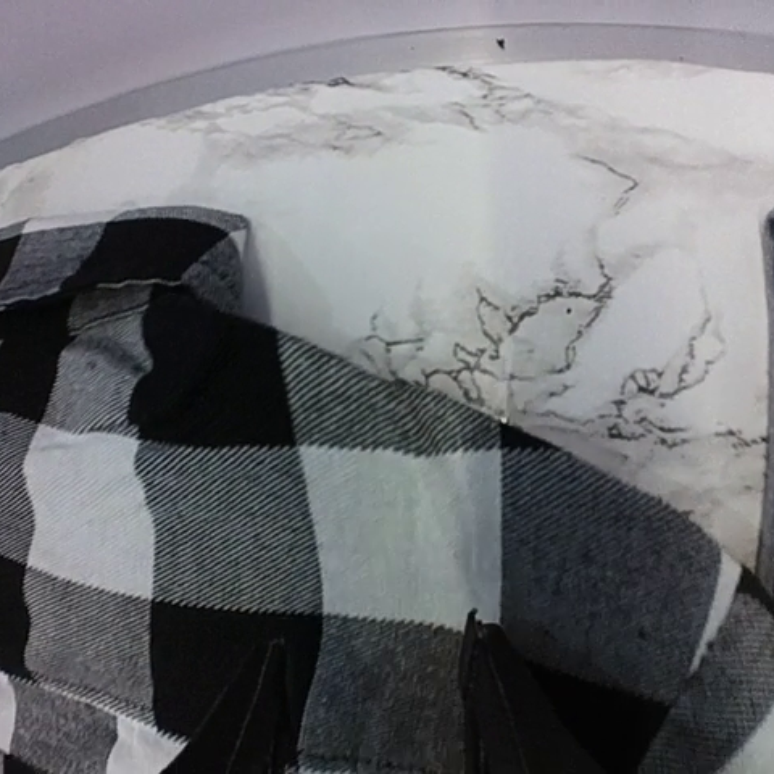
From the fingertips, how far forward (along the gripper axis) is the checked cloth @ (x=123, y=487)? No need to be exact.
Looks like 3 cm.

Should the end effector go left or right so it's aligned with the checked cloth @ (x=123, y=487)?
Left, as far as I can tell.

